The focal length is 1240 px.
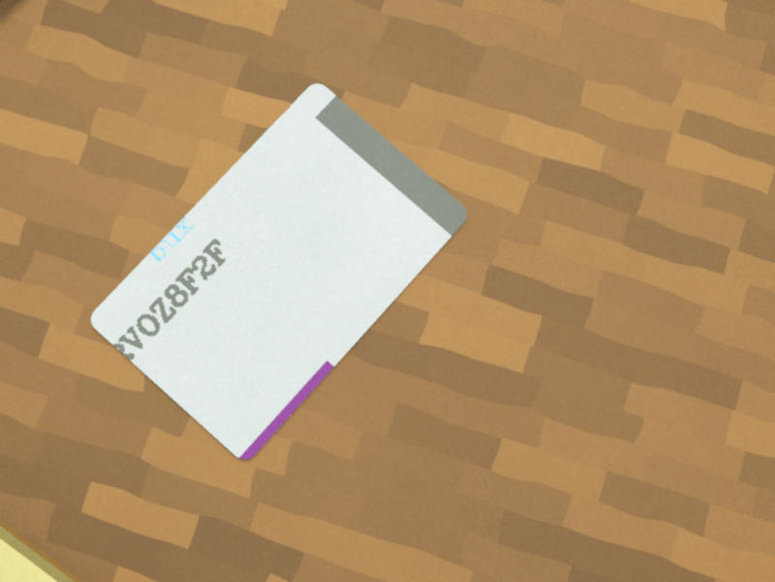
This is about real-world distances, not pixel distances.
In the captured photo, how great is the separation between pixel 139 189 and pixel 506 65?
0.101 m

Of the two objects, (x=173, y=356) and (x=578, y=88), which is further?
(x=578, y=88)

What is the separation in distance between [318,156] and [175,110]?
39 millimetres

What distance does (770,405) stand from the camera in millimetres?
315

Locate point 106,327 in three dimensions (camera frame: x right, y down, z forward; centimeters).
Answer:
(-7.0, 0.9, 30.9)

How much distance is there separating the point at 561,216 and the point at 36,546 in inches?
6.09

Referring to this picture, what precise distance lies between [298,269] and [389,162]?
1.45 inches

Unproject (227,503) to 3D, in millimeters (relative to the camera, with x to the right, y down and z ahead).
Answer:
(-39, 52, 303)

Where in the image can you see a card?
[279,270]

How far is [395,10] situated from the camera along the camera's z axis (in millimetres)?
331

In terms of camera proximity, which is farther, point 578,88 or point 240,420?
point 578,88

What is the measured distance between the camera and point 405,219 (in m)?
0.319

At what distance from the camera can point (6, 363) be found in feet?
1.007

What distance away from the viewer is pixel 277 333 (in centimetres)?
31.1

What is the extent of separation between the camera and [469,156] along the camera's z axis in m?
0.324

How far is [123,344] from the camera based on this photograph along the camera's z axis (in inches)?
12.15

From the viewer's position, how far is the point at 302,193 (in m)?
0.318

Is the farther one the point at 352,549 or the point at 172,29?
the point at 172,29
